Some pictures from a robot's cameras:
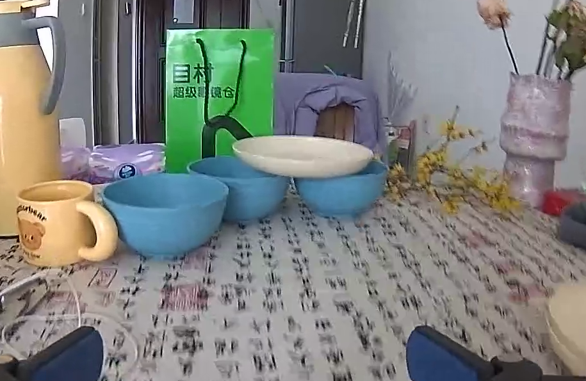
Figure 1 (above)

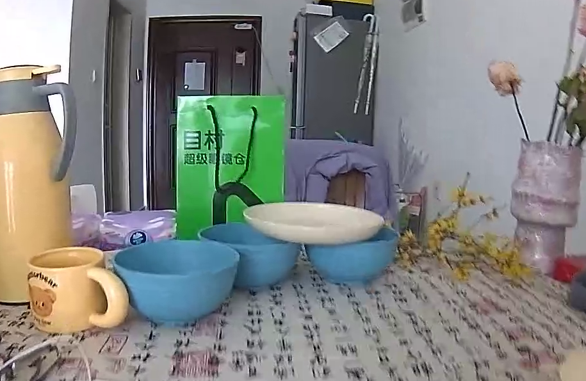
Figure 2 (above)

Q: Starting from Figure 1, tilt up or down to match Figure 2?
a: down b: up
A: b
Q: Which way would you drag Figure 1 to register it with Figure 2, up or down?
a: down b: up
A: a
